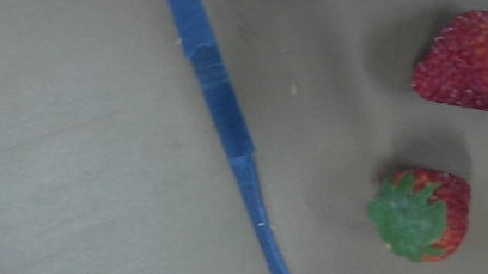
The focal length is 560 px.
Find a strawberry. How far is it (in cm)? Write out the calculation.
Position in the image: (483, 62)
Opposite edges: (472, 107), (487, 11)
Apparent size = sqrt((487 - 472)^2 + (107 - 11)^2) = 97 px
True size: about 3.0 cm
Depth = focal length * true size / apparent size = 560 * 3.0 / 97 = 17.3 cm
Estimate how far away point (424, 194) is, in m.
0.176
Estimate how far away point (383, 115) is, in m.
0.194
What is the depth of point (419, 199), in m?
0.176
